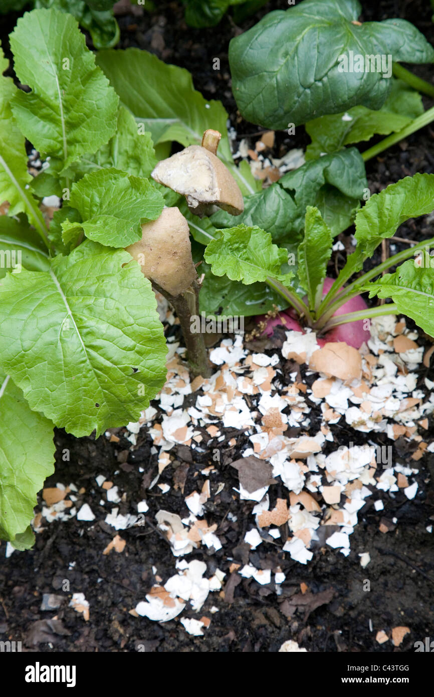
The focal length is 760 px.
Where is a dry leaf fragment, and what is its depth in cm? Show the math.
Pixel: (253, 473)
Edge pixels: (232, 462), (275, 483)
Apparent span = √((275 − 232)² + (483 − 462)²) = 48 px
True span ≈ 2.6 cm
Distance = focal length × true span ÷ apparent span = 760 × 2.6 ÷ 48 = 41.2 cm
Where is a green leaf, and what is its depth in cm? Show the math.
Pixel: (60, 88)
Edge pixels: (37, 10), (80, 156)
Apparent span = √((80 − 37)² + (156 − 10)²) = 152 px
True span ≈ 8.0 cm
Distance = focal length × true span ÷ apparent span = 760 × 8.0 ÷ 152 = 40.0 cm
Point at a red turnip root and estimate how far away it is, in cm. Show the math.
Pixel: (334, 334)
Edge pixels: (256, 320), (368, 324)
Apparent span = √((368 − 256)² + (324 − 320)²) = 112 px
True span ≈ 6.3 cm
Distance = focal length × true span ÷ apparent span = 760 × 6.3 ÷ 112 = 42.8 cm
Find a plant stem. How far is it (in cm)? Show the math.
Pixel: (190, 338)
Edge pixels: (180, 293), (203, 377)
Apparent span = √((203 − 180)² + (377 − 293)²) = 87 px
True span ≈ 4.5 cm
Distance = focal length × true span ÷ apparent span = 760 × 4.5 ÷ 87 = 39.3 cm
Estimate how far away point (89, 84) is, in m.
0.399
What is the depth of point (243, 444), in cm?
41.8
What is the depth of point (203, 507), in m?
0.416
